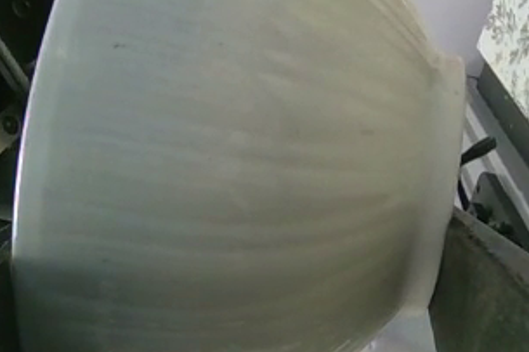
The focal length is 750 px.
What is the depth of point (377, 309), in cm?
12.8
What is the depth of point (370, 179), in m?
0.118
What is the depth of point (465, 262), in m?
0.118
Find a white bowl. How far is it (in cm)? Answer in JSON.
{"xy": [248, 104], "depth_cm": 10.8}
